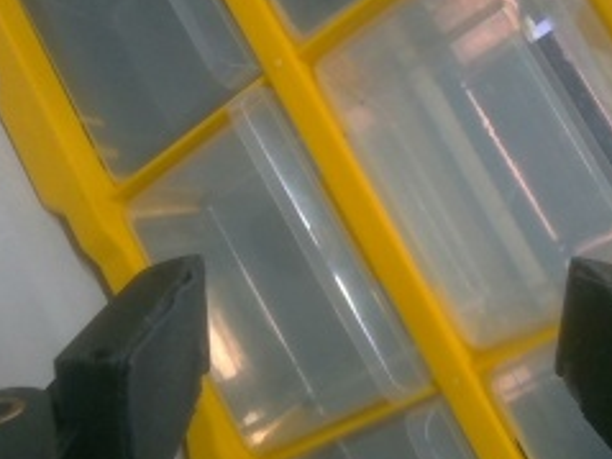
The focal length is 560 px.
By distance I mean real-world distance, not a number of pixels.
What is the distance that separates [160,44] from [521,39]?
13.4cm

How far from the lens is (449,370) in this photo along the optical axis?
17.6 centimetres

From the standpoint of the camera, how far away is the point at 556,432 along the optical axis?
0.172 m

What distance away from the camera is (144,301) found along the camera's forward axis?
84mm

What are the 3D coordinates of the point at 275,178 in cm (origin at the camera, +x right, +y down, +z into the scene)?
(-1.0, -1.7, 19.3)

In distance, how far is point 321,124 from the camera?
19.0 centimetres

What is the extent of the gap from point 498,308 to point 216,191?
0.112 m

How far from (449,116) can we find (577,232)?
56 millimetres

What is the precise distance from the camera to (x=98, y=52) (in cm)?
23.5

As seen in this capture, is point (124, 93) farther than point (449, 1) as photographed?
Yes

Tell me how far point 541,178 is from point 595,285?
0.096 metres

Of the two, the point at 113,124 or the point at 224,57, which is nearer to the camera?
the point at 224,57

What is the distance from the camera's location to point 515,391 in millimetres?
176

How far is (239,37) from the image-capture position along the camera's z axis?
20.0cm

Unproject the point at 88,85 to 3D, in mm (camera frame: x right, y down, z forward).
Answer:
(-90, -59, 237)

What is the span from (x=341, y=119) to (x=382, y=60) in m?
0.024

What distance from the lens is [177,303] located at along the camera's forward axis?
8.7cm

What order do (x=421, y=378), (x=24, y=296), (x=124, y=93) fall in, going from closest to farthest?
(x=421, y=378) → (x=24, y=296) → (x=124, y=93)

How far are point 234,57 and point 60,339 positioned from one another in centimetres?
11.9

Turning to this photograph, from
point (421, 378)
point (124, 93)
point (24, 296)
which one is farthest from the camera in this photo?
point (124, 93)

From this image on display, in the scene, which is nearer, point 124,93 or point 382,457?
point 382,457

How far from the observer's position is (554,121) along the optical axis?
173 mm

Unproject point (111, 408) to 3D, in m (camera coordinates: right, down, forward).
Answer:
(-0.024, 0.022, 0.068)
